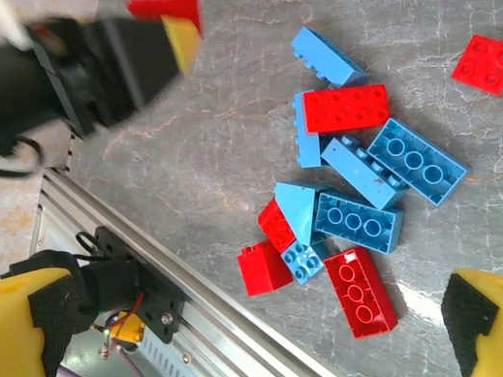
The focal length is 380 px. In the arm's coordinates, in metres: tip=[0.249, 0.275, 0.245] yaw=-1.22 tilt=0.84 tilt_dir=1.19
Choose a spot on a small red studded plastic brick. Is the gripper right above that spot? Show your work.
Small red studded plastic brick: pixel (489, 63)
Going straight down, the gripper lands at: (463, 208)
Gap right in the picture ~ 0.023 m
Gap up in the picture ~ 0.096 m
Picture right, in the arm's axes = (cos(yaw), sin(yaw)) = (cos(-1.22), sin(-1.22)) = (0.344, -0.939)
Picture up, in the arm's axes = (-sin(yaw), cos(yaw)) = (0.939, 0.344)
Move = gap right * picture right + gap up * picture up = 0.023 * (0.344, -0.939) + 0.096 * (0.939, 0.344) = (0.098, 0.011) m
New position = tip + move = (0.249, 0.275) + (0.098, 0.011) = (0.347, 0.286) m
Length of the move = sqrt(0.098**2 + 0.011**2) = 0.099 m
Lined up (within 0.02 m)? 0.099 >= 0.02, so no
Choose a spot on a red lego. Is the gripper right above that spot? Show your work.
Red lego: pixel (352, 269)
Going straight down, the gripper lands at: (463, 208)
Gap right in the picture ~ -0.075 m
Gap up in the picture ~ -0.051 m
Picture right, in the arm's axes = (cos(yaw), sin(yaw)) = (cos(-1.22), sin(-1.22)) = (0.344, -0.939)
Picture up, in the arm's axes = (-sin(yaw), cos(yaw)) = (0.939, 0.344)
Move = gap right * picture right + gap up * picture up = -0.075 * (0.344, -0.939) + (-0.051) * (0.939, 0.344) = (-0.074, 0.053) m
New position = tip + move = (0.249, 0.275) + (-0.074, 0.053) = (0.175, 0.328) m
Length of the move = sqrt((-0.074)**2 + 0.053**2) = 0.091 m
Lined up (within 0.02 m)? 0.091 >= 0.02, so no
